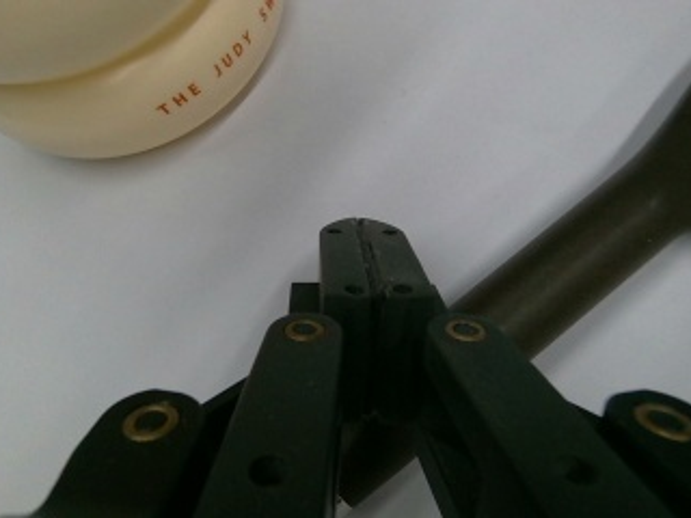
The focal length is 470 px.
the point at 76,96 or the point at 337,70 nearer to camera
The point at 76,96.
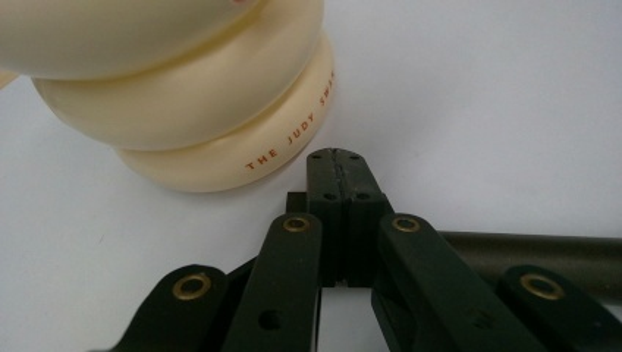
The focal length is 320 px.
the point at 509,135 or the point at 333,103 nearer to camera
The point at 509,135.
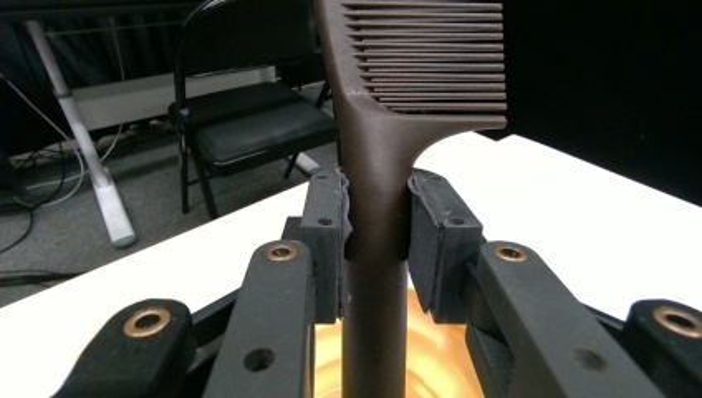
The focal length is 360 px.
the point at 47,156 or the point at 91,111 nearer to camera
The point at 91,111.
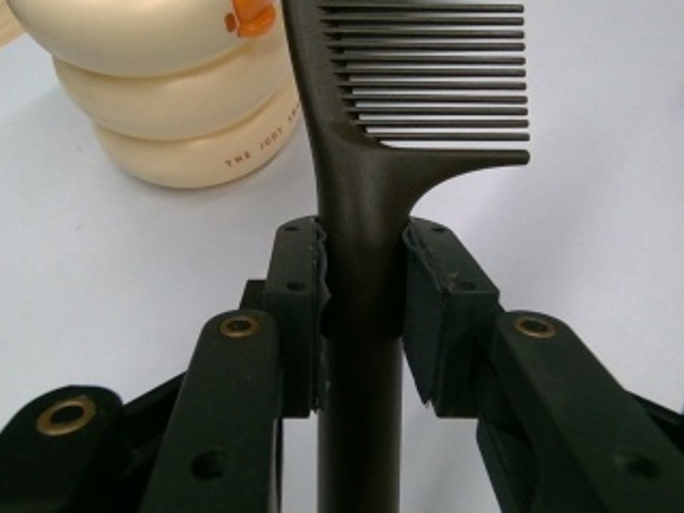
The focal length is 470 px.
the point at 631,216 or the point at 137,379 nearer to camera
The point at 137,379.
